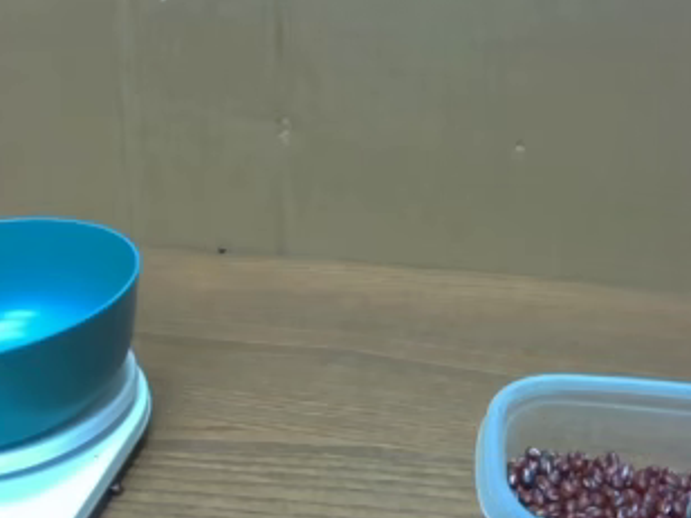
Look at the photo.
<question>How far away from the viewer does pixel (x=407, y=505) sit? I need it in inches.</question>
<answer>Relative to the camera, pixel (x=407, y=505) sits at a depth of 14.3 inches.</answer>
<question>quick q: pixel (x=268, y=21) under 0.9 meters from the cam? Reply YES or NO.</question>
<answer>YES</answer>
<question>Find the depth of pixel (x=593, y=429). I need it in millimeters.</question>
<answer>Relative to the camera, pixel (x=593, y=429) sits at a depth of 337 millimeters.</answer>
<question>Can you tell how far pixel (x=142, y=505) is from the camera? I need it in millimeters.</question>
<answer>Pixel (x=142, y=505) is at a depth of 360 millimeters.</answer>
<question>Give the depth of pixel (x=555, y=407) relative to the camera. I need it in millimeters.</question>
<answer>The depth of pixel (x=555, y=407) is 334 millimeters.</answer>
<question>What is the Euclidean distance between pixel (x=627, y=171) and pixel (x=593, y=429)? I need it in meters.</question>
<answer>The distance separating pixel (x=627, y=171) and pixel (x=593, y=429) is roughly 0.294 meters.</answer>
